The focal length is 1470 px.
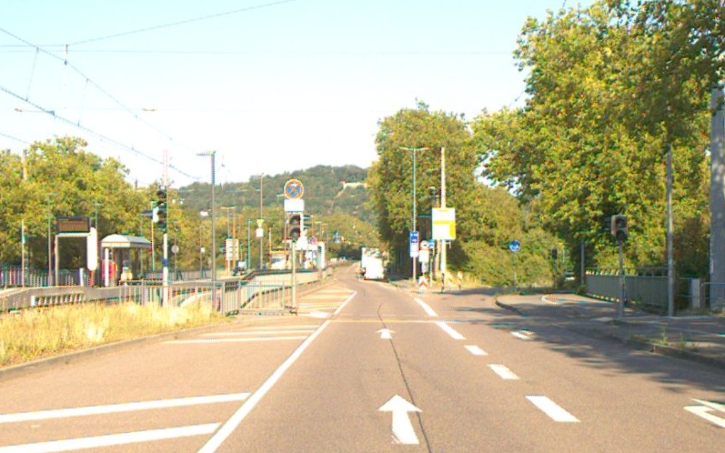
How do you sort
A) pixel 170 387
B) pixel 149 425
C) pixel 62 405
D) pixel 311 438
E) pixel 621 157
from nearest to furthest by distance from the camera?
pixel 311 438 < pixel 149 425 < pixel 62 405 < pixel 170 387 < pixel 621 157

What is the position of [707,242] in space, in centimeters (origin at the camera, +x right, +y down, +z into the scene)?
(1075, 47, 4539)

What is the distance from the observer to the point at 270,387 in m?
18.3

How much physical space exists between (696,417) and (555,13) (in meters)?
60.9

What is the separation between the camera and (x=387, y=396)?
17.2 m

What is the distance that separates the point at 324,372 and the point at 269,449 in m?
8.50

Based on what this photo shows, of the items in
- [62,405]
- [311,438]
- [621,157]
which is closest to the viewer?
[311,438]

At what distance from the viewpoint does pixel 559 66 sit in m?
77.3

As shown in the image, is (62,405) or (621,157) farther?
(621,157)

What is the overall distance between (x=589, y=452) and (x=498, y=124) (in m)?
62.3

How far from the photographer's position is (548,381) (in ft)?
64.5

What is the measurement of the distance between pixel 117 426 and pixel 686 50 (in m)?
16.8

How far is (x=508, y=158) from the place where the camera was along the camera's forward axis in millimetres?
77685

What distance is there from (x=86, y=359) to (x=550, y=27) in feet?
177

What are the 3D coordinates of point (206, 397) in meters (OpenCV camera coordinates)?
(-1.77, 1.86, 16.87)

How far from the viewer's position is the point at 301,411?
15330 mm

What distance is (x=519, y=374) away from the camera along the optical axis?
20.8 meters

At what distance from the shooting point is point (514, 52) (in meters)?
76.4

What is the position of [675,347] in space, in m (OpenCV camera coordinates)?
(5.79, 2.14, 26.92)

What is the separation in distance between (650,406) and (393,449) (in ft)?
16.1

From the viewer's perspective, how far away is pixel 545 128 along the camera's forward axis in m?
74.0

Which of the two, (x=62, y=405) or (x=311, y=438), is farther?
(x=62, y=405)

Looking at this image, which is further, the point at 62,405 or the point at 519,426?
the point at 62,405
